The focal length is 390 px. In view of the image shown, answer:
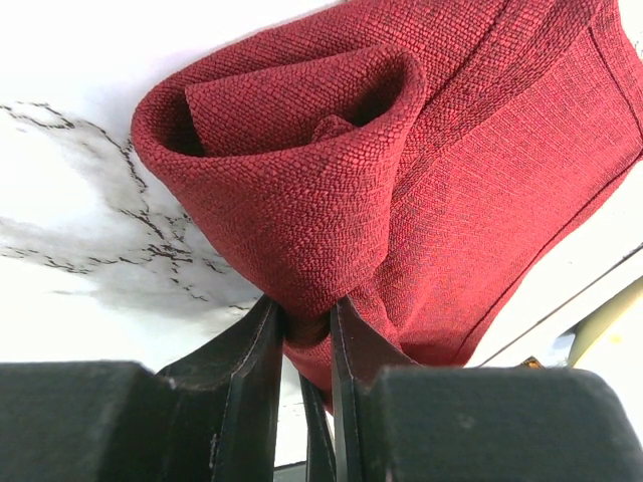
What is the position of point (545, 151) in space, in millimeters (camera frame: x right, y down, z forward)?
(94, -40, 165)

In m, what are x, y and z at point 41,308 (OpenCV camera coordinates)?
(-0.082, 0.018, 0.112)

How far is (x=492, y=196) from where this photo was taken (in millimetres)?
169

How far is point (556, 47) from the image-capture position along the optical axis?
121 millimetres

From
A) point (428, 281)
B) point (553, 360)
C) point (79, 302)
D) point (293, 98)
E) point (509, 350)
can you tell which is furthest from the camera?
point (553, 360)

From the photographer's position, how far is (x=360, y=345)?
8.9 centimetres

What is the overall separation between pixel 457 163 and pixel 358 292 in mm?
60

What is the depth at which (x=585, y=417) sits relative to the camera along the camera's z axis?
0.032m

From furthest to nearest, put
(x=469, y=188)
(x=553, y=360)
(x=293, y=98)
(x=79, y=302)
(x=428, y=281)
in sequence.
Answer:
(x=553, y=360)
(x=428, y=281)
(x=469, y=188)
(x=79, y=302)
(x=293, y=98)

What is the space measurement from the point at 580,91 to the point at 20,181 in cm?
18.3

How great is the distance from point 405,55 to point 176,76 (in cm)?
5.3

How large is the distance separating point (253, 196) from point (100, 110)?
0.124ft

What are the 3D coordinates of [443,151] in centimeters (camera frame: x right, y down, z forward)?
(4.0, -3.2, 13.2)

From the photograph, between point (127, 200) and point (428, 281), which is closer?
point (127, 200)

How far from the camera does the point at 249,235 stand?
0.097 metres

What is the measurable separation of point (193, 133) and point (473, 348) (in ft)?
0.855

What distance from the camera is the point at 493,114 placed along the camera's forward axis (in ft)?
0.437

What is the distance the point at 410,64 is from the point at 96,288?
0.351ft

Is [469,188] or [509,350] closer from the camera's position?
[469,188]

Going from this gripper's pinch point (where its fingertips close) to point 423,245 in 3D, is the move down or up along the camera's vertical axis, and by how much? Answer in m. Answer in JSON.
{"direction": "up", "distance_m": 0.019}

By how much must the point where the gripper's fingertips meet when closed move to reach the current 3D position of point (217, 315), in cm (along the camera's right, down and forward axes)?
(-3.4, 0.8, 0.0)

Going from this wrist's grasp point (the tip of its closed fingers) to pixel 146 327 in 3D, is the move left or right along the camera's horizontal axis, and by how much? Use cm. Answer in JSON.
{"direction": "left", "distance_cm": 5.6}

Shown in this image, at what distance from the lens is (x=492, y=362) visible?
36.2cm

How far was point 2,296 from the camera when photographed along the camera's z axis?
10.5cm

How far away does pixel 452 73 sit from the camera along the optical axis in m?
0.114

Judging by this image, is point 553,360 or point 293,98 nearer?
point 293,98

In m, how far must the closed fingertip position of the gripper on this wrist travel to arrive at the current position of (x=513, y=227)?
0.119
